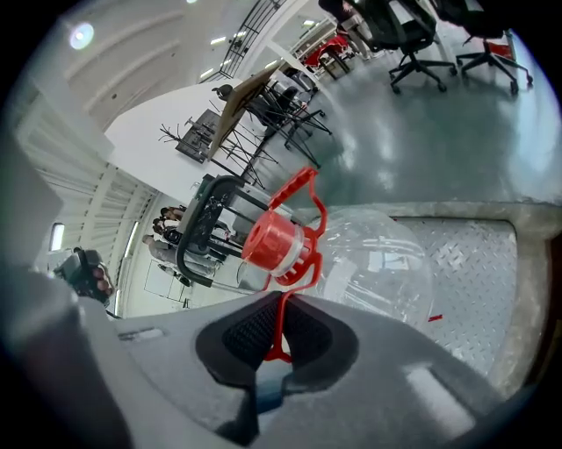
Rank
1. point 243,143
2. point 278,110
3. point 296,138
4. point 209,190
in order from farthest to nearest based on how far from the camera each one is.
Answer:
point 243,143, point 296,138, point 278,110, point 209,190

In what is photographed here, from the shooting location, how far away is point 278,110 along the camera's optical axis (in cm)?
117.9

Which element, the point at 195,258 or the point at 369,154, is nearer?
the point at 369,154

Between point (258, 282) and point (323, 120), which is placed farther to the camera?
point (323, 120)

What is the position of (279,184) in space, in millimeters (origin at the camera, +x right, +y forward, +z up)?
(-29, 1333, 437)

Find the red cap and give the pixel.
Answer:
[272, 240]

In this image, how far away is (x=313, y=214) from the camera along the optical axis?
0.845 metres

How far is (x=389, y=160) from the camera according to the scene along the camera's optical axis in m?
0.506

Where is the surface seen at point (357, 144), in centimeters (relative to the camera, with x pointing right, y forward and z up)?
(48.9, 71.2, 53.7)

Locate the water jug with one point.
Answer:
(374, 263)

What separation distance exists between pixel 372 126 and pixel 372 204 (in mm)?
626

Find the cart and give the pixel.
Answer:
(479,254)

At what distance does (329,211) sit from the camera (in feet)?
2.392

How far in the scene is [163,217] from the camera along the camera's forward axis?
7.172 ft

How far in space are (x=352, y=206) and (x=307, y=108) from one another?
2548 mm

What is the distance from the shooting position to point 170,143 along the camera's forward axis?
201.6 cm

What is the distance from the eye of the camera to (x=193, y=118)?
6.861 feet

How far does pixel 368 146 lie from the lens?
63.9 centimetres

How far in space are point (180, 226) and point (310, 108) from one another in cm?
265.9

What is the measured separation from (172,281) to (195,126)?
4.485m
